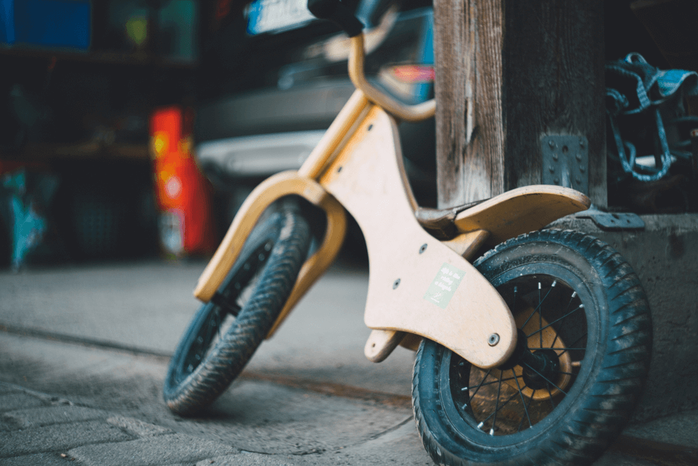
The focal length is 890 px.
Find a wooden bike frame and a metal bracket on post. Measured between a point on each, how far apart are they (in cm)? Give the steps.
Wooden bike frame: pixel (395, 233), depth ≈ 120.7 cm
Metal bracket on post: pixel (612, 219), depth ≈ 114.3 cm
Offset across the image ≈ 27.5 cm
Depth offset = 120.7 - 114.3 = 6.4 cm
Distance = sqrt(offset across the image^2 + depth offset^2) = sqrt(27.5^2 + 6.4^2) = 28.2 cm
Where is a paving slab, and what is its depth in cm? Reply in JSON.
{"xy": [138, 427], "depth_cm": 117.2}
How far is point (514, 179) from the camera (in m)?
1.206
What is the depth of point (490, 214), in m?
1.082
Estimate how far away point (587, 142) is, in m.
1.244
